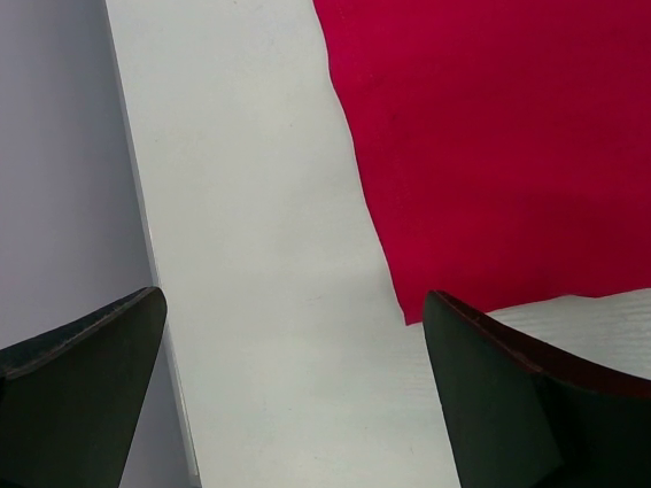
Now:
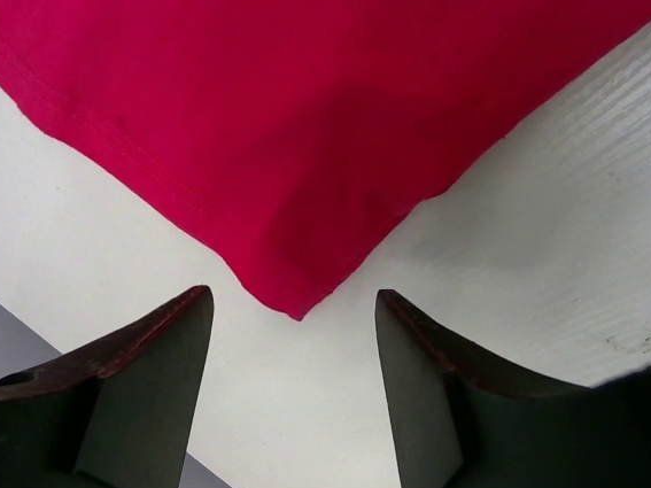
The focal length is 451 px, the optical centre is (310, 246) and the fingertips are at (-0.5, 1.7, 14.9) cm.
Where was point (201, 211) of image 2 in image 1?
[401, 208]
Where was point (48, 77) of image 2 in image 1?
[370, 61]
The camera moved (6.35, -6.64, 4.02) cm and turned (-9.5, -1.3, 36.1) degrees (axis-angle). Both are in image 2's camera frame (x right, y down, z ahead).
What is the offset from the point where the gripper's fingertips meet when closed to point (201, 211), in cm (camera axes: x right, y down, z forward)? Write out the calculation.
In image 1: (401, 208)
Lens distortion: small
Without the rotation = (401, 208) rotated by (9.5, 1.3, -36.1) degrees = (350, 83)
Shift in x = 350 − 201 = 149 px
Pixels from centre = 350 − 310 = 40 px
Depth = (focal length × move right − pixels from centre × move ahead) ÷ shift = (451 × 6.35 − 40 × 4.02) ÷ 149 = (2863.85 − 160.8) ÷ 149 = 2703.05 ÷ 149 = 18.1 cm
Right of the camera = (x − centre x) × depth ÷ focal length = (201 − 310) × 18.1 ÷ 451 = -4.4 cm
Down from the camera = (y − centre y) × depth ÷ focal length = (211 − 246) × 18.1 ÷ 451 = -1.4 cm
Offset = (right, down, depth) − fingertips = (-4.4, -1.4, 18.1) − (-0.5, 1.7, 14.9) = (-3.9, -3.1, 3.2) cm
Between the fingers? no
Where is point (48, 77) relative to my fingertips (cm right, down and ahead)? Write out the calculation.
In image 1: (370, 61)
Lens distortion: small
Without the rotation = (370, 61) rotated by (9.5, 1.3, -36.1) degrees = (230, -32)
Shift in x = 230 − 48 = 182 px
Pixels from centre = 230 − 310 = -80 px
Depth = (focal length × move right − pixels from centre × move ahead) ÷ shift = (451 × 6.35 − (-80) × 4.02) ÷ 182 = (2863.85 − (-321.6)) ÷ 182 = 3185.45 ÷ 182 = 17.5 cm
Right of the camera ≈ -10.3 cm
Down from the camera ≈ -6.7 cm
Offset = (right, down, depth) − fingertips = (-10.3, -6.7, 17.5) − (-0.5, 1.7, 14.9) = (-9.8, -8.4, 2.6) cm
Between the fingers? no
